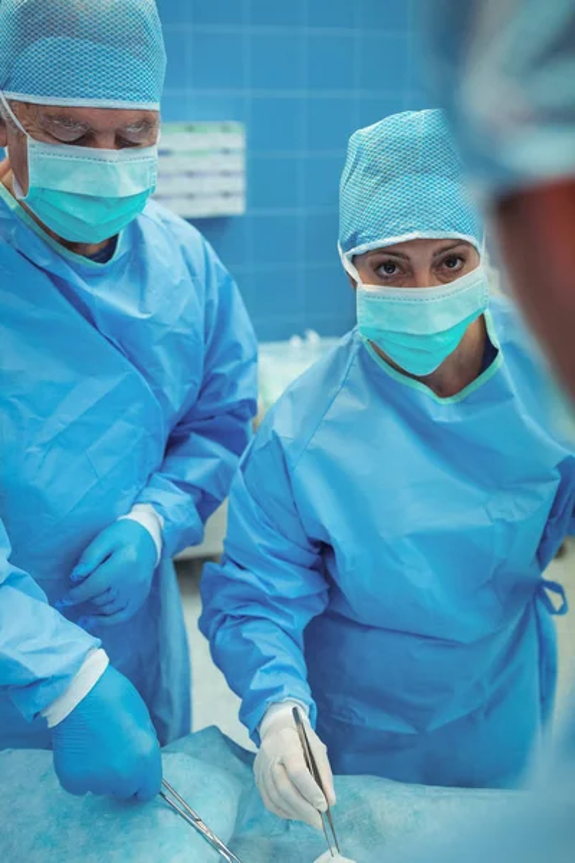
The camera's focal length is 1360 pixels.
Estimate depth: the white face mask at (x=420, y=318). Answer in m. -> 1.560 metres, roughly.
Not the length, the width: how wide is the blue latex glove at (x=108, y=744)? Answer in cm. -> Just about 11.4 centimetres.
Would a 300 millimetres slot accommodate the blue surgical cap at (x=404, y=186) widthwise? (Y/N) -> Y.
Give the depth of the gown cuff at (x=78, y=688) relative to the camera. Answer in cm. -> Around 149.5 centimetres.
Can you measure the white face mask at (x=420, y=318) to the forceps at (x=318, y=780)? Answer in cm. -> My estimate is 53.0 centimetres.
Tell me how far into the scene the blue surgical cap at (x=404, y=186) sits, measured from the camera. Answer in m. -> It's roughly 1.553 metres from the lens.
